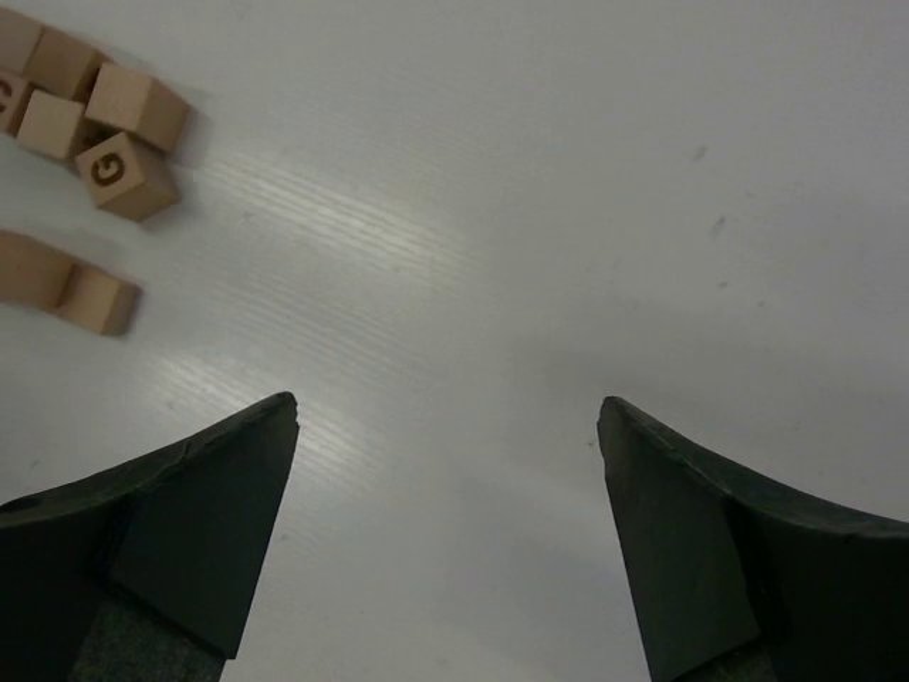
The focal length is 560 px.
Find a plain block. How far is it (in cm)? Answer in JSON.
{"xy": [36, 270], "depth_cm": 26.6}
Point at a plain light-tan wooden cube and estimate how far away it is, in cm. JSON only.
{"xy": [64, 64], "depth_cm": 27.8}
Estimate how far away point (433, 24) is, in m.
0.287
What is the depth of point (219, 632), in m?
0.106
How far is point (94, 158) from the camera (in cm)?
27.4
